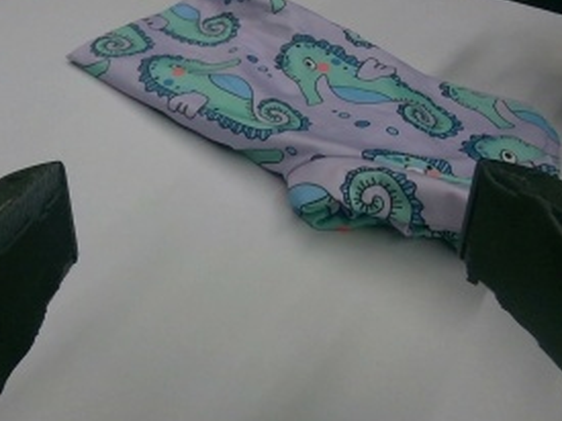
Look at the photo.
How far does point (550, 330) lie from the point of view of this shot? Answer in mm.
77
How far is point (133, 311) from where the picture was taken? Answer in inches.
6.8
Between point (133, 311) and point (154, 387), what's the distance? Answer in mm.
32
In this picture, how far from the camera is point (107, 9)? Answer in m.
0.366
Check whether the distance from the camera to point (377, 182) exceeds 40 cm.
Nope.
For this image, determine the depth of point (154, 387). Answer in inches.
6.0
